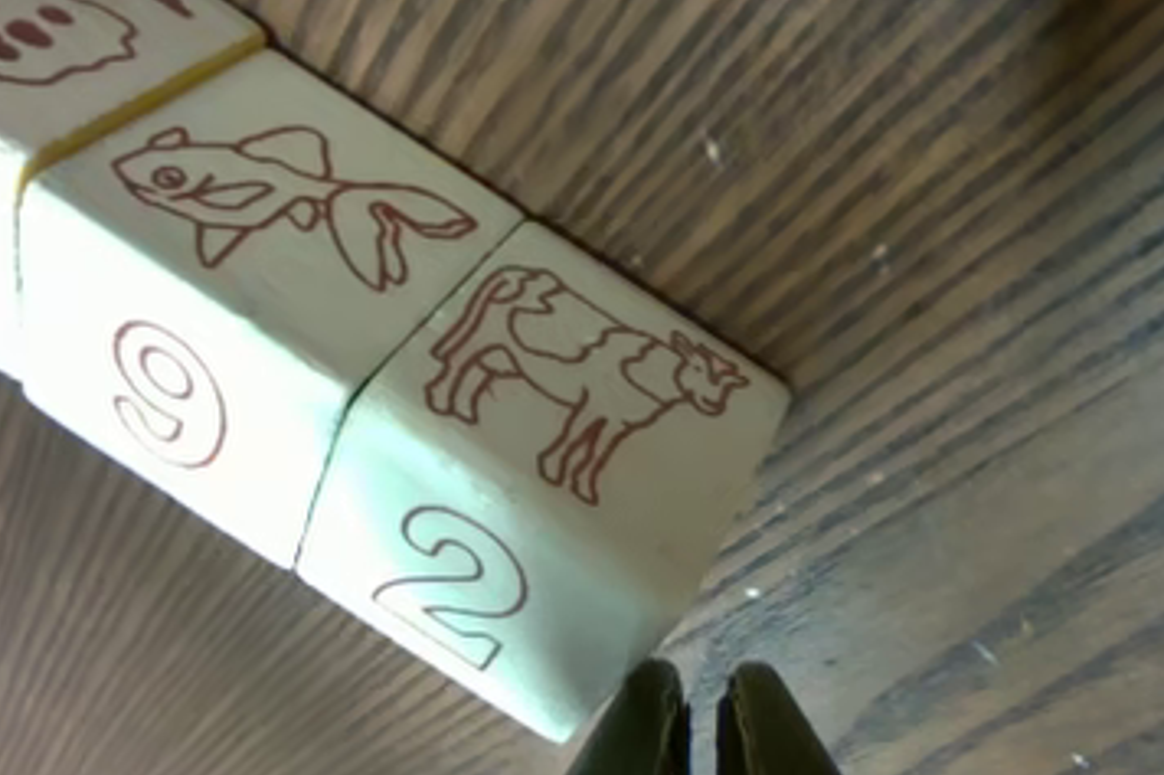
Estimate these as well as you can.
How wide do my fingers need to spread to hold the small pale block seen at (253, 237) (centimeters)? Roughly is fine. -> 3
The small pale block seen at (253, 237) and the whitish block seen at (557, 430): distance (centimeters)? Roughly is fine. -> 3
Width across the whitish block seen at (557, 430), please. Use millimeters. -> 31
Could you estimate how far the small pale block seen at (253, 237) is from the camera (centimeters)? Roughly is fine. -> 9
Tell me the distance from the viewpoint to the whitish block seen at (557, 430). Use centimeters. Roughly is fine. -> 9
